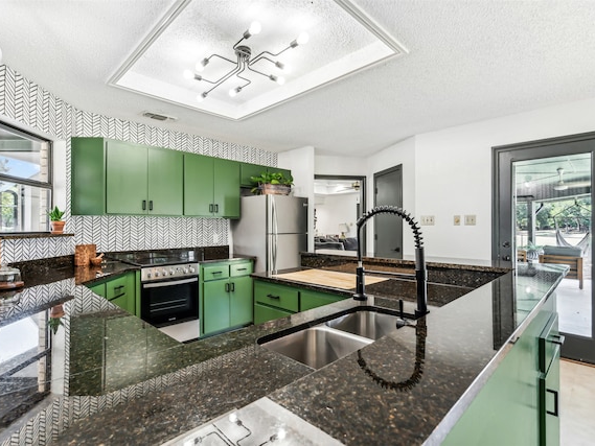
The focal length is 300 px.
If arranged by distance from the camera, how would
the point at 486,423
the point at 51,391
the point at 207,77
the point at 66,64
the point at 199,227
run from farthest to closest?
1. the point at 199,227
2. the point at 207,77
3. the point at 66,64
4. the point at 486,423
5. the point at 51,391

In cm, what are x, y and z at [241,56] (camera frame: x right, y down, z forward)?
(-41, -119, 215)

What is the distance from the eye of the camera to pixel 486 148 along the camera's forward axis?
349 centimetres

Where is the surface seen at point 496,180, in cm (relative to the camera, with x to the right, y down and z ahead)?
(220, -48, 342)

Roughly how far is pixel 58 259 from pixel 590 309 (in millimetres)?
4957

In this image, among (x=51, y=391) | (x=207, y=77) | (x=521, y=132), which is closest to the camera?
(x=51, y=391)

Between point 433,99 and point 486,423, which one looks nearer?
point 486,423

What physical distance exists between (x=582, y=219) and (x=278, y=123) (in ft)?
10.5

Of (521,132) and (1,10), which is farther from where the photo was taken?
(521,132)

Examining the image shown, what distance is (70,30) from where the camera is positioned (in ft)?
5.84

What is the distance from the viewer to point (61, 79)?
2.36m

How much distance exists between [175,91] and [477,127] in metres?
3.30

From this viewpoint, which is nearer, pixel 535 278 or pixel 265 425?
pixel 265 425

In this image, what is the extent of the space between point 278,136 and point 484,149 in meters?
2.44

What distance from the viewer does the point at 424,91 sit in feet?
8.83

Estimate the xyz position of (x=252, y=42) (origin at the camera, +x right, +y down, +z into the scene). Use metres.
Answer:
(-0.31, -1.25, 2.06)

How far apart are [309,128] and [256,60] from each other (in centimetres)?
154

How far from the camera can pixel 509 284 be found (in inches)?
56.9

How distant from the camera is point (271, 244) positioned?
3.78m

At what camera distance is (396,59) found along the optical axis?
84.6 inches

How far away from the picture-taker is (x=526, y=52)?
2.12 metres

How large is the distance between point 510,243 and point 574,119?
1.32 meters

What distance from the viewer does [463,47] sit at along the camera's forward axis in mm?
2038
